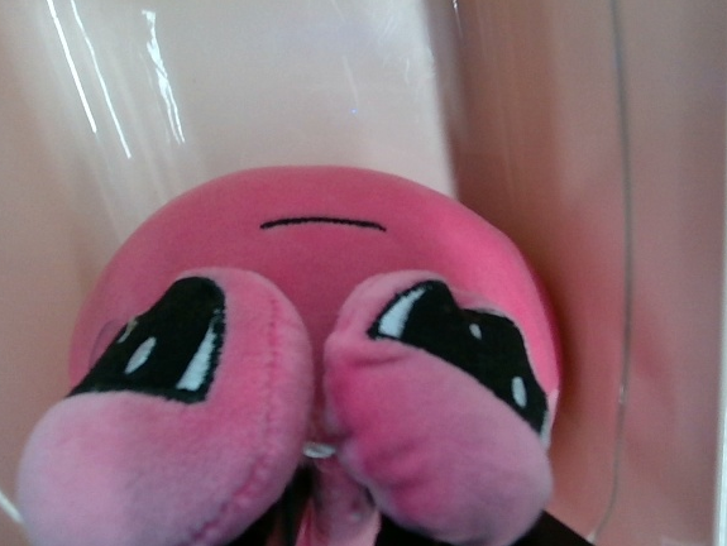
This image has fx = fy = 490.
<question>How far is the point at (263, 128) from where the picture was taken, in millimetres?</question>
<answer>229mm</answer>
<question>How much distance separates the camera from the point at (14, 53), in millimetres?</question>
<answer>213mm</answer>
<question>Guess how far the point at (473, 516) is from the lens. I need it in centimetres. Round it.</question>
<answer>8cm</answer>
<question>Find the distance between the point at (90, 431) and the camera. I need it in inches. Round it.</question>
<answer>3in</answer>
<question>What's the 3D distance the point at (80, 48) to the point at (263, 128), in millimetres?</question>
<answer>85mm</answer>
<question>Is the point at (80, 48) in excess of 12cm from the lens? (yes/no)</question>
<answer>yes</answer>
